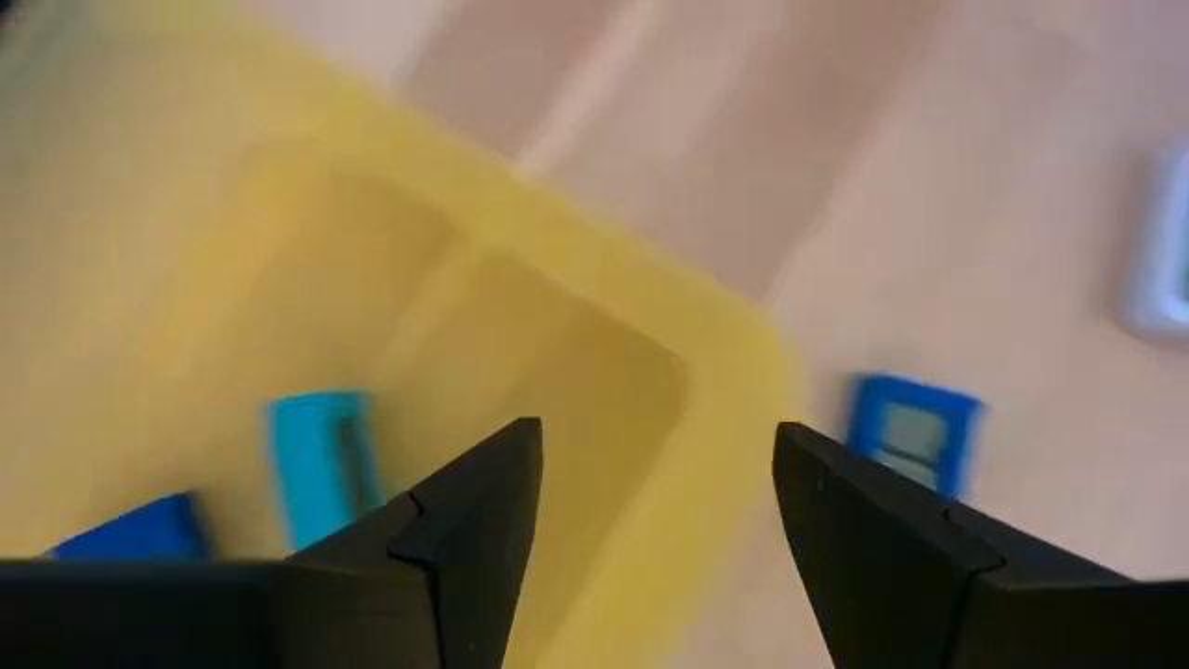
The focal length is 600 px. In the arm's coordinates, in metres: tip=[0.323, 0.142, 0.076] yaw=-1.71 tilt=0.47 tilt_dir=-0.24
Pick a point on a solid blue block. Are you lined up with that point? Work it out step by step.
Solid blue block: pixel (155, 532)
Spot straight below the gripper: (619, 431)
Offset right in the image ≈ -0.134 m
Offset up in the image ≈ -0.029 m
Image right, in the arm's axes = (cos(yaw), sin(yaw)) = (cos(-1.71), sin(-1.71)) = (-0.139, -0.990)
Image up, in the arm's axes = (-sin(yaw), cos(yaw)) = (0.990, -0.139)
Move = offset right × image right + offset up × image up = -0.134 × (-0.139, -0.990) + (-0.029) × (0.990, -0.139) = (-0.010, 0.137) m
Target = tip + move = (0.323, 0.142) + (-0.010, 0.137) = (0.313, 0.279) m
Length of the move = √((-0.010)² + 0.137²) = 0.137 m
Lined up (within 0.02 m)? 0.137 ≥ 0.02, so no
